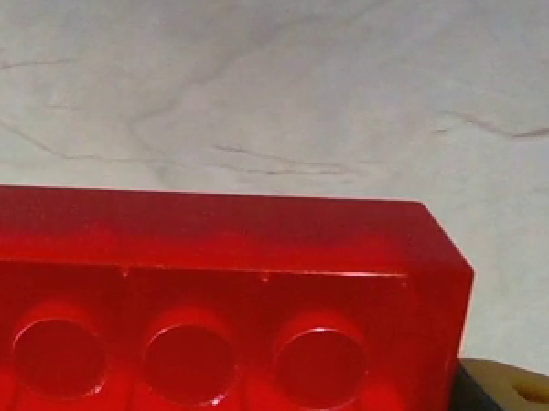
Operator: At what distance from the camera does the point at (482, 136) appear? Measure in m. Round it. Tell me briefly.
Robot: 0.17 m or so.
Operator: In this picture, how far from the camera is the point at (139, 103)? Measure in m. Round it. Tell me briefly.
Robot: 0.16 m or so.
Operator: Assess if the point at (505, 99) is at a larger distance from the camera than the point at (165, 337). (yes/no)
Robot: Yes.
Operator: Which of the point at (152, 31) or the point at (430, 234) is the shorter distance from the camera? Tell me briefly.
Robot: It's the point at (430, 234).
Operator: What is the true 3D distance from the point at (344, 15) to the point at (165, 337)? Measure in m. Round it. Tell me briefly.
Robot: About 0.10 m.
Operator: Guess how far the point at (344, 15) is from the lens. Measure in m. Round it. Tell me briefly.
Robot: Around 0.16 m.
